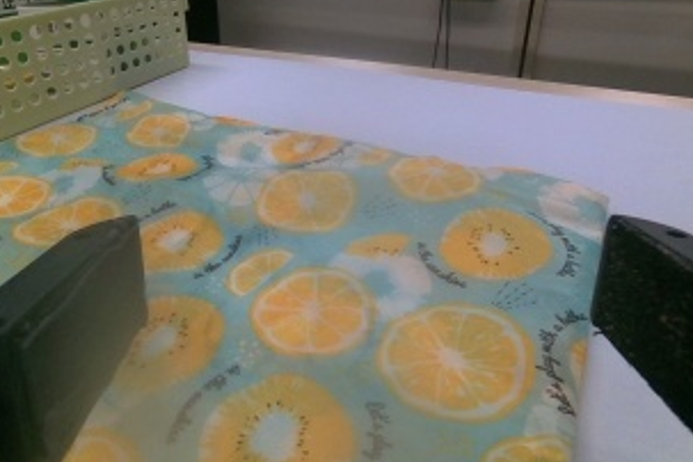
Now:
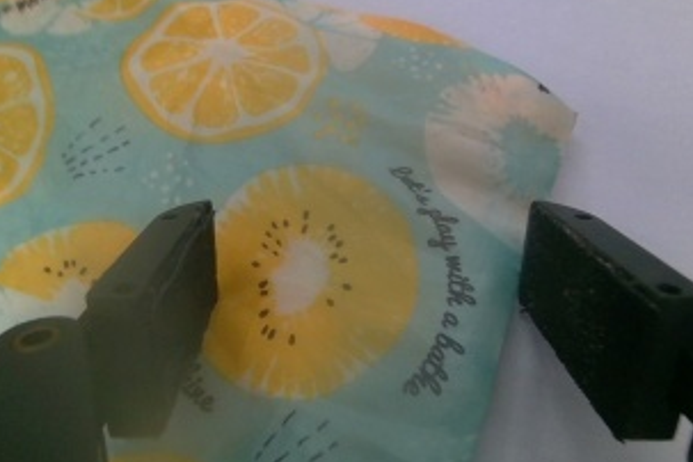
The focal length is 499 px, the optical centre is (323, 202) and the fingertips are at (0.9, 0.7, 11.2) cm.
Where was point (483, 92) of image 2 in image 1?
[561, 188]
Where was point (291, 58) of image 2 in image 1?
[466, 174]
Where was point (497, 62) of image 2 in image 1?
[563, 179]
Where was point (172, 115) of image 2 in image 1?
[415, 193]
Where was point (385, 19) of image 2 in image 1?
[501, 168]
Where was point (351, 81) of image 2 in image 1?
[496, 183]
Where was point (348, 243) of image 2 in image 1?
[513, 234]
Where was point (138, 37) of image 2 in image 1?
[388, 168]
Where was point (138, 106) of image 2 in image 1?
[397, 190]
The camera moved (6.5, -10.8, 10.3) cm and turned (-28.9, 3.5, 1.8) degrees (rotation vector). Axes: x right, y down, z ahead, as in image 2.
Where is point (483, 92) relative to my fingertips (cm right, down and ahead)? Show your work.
Same point in image 1: (561, 188)
Lens distortion: small
Corrected for the turn = (561, 188) rotated by (28.9, -3.5, -1.8) degrees = (554, -96)
Parallax in y = -96 - 92 = -188 px
Pixels from centre = -96 - 202 = -298 px
Depth = (focal length × move down - pixels from centre × move ahead) / parallax = (499 × (-10.8) - (-298) × 10.3) / (-188) = (-5389.2 - (-3069.4)) / (-188) = -2319.8 / (-188) = 12.3 cm
Right of the camera = (x - centre x) × depth / focal length = (483 - 323) × 12.3 / 499 = 3.9 cm
Down from the camera = (y - centre y) × depth / focal length = (92 - 202) × 12.3 / 499 = -2.7 cm
From the fingertips = (right, down, depth) - fingertips = (3.9, -2.7, 12.3) - (0.9, 0.7, 11.2) = (3.0, -3.4, 1.1) cm
Between the fingers? no
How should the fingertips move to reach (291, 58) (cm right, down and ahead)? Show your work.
Same point in image 1: (466, 174)
Lens distortion: small
Corrected for the turn = (466, 174) rotated by (28.9, -3.5, -1.8) degrees = (450, -113)
Parallax in y = -113 - 58 = -171 px
Pixels from centre = -113 - 202 = -315 px
Depth = (focal length × move down - pixels from centre × move ahead) / parallax = (499 × (-10.8) - (-315) × 10.3) / (-171) = (-5389.2 - (-3244.5)) / (-171) = -2144.7 / (-171) = 12.5 cm
Right of the camera = (x - centre x) × depth / focal length = (291 - 323) × 12.5 / 499 = -0.8 cm
Down from the camera = (y - centre y) × depth / focal length = (58 - 202) × 12.5 / 499 = -3.6 cm
From the fingertips = (right, down, depth) - fingertips = (-0.8, -3.6, 12.5) - (0.9, 0.7, 11.2) = (-1.7, -4.3, 1.3) cm
Between the fingers? no
